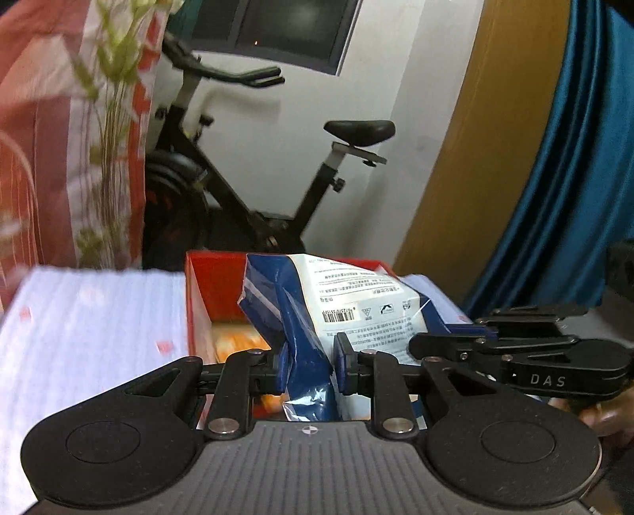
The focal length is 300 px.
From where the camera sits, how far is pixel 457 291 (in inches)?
35.16

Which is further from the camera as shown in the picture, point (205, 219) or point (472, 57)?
point (205, 219)

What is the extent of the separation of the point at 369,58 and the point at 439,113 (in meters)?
0.480

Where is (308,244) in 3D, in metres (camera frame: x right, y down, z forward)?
(-0.012, -0.114, 1.459)

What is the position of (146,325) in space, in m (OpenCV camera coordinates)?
(-0.240, 0.084, 0.377)

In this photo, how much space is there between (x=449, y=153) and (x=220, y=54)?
1.037 metres

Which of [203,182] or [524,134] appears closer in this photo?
[524,134]

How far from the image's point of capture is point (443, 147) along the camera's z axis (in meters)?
0.697

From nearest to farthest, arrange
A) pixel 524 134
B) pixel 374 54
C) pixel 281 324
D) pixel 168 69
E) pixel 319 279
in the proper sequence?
pixel 281 324, pixel 319 279, pixel 524 134, pixel 168 69, pixel 374 54

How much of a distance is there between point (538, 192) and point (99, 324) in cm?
110.2

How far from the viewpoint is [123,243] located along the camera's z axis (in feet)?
2.616

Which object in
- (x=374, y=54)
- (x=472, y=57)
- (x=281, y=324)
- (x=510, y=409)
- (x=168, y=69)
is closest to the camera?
(x=510, y=409)

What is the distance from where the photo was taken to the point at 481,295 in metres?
0.864

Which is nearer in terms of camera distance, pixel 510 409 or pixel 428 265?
pixel 510 409

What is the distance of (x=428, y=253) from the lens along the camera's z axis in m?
0.822

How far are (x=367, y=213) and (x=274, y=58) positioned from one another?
0.844m

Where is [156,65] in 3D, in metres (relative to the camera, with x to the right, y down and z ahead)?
(-0.469, -0.610, 0.647)

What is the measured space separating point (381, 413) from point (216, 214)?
1.113m

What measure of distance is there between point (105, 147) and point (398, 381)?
812 mm

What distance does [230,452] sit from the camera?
49 mm

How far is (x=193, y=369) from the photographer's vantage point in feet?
0.291

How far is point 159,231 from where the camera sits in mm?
1034

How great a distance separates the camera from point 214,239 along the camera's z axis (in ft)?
3.769
